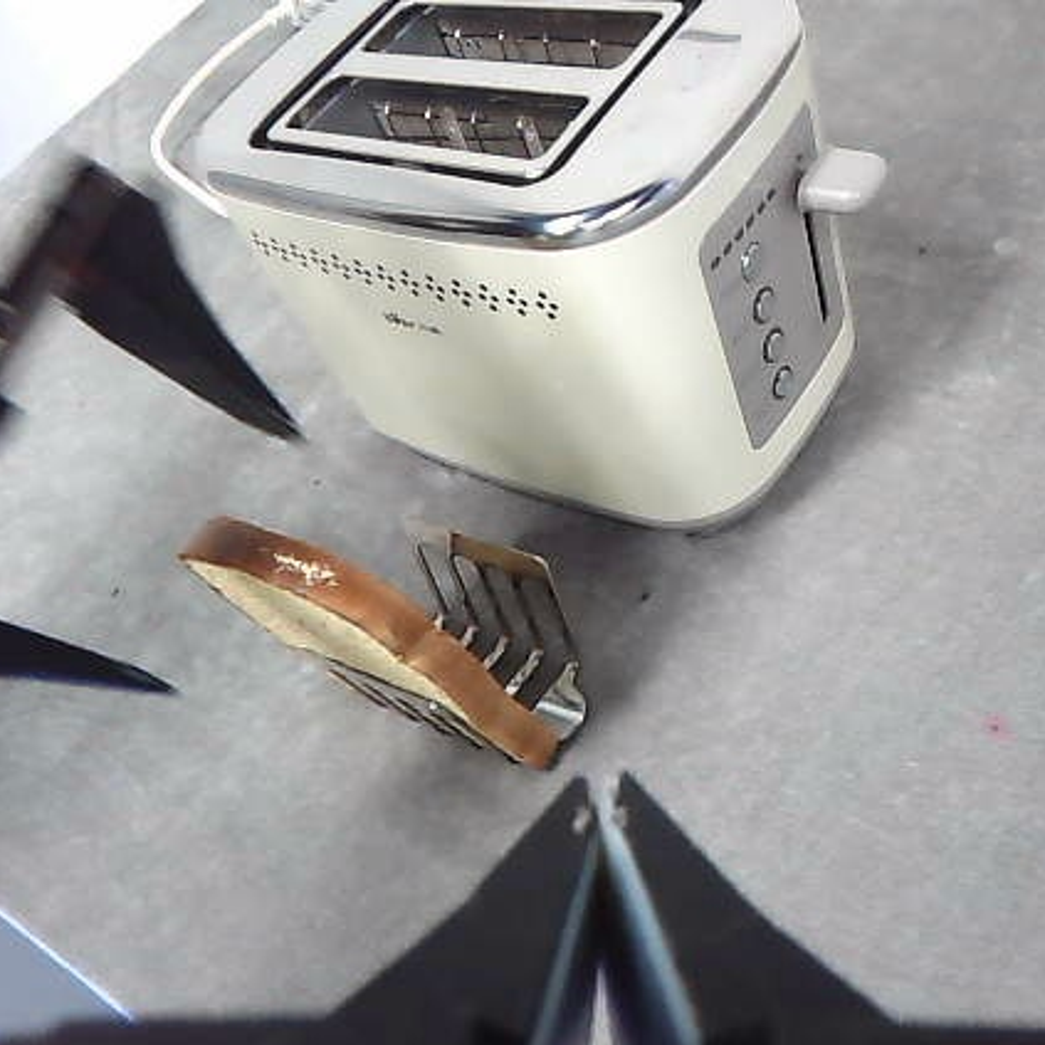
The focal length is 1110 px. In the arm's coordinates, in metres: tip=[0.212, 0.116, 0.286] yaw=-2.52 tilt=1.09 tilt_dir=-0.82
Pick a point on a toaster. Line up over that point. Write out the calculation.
Toaster: pixel (547, 233)
Spot straight below the gripper: below the picture
Gap right in the picture: about -0.041 m
Gap up in the picture: about 0.271 m
Picture right, in the arm's axes = (cos(yaw), sin(yaw)) = (cos(-2.52), sin(-2.52)) = (-0.813, -0.582)
Picture up, in the arm's axes = (-sin(yaw), cos(yaw)) = (0.582, -0.813)
Move = gap right * picture right + gap up * picture up = -0.041 * (-0.813, -0.582) + 0.271 * (0.582, -0.813) = (0.191, -0.196) m
Target = tip + move = (0.212, 0.116) + (0.191, -0.196) = (0.403, -0.080) m
Distance to move = sqrt(0.191^2 + (-0.196)^2) = 0.274 m
Already lined up (within 0.02 m)? 0.274 >= 0.02, so no
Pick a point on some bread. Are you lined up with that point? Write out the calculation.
Bread: pixel (327, 606)
Spot straight below the gripper: below the picture
Gap right in the picture: about -0.123 m
Gap up in the picture: about 0.166 m
Picture right, in the arm's axes = (cos(yaw), sin(yaw)) = (cos(-2.52), sin(-2.52)) = (-0.813, -0.582)
Picture up, in the arm's axes = (-sin(yaw), cos(yaw)) = (0.582, -0.813)
Move = gap right * picture right + gap up * picture up = -0.123 * (-0.813, -0.582) + 0.166 * (0.582, -0.813) = (0.197, -0.063) m
Target = tip + move = (0.212, 0.116) + (0.197, -0.063) = (0.409, 0.053) m
Distance to move = sqrt(0.197^2 + (-0.063)^2) = 0.207 m
Lined up (within 0.02 m)? 0.207 >= 0.02, so no
